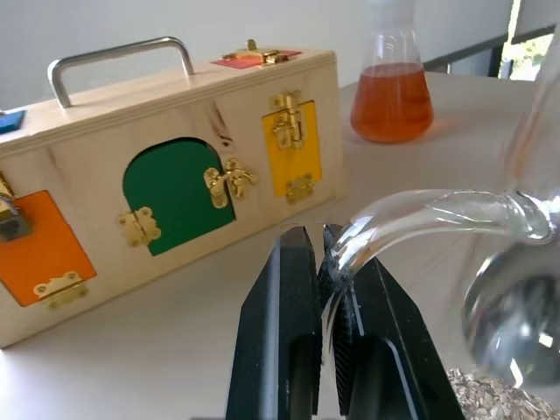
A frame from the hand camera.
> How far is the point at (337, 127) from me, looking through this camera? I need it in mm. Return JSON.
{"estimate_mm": 298}
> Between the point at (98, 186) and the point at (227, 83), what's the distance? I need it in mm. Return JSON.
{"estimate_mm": 108}
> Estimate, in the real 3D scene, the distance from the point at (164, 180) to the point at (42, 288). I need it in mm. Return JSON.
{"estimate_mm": 108}
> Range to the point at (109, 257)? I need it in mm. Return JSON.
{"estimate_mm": 242}
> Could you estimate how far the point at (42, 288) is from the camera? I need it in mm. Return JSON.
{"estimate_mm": 228}
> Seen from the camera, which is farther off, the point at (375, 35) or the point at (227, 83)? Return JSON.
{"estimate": "point at (375, 35)"}
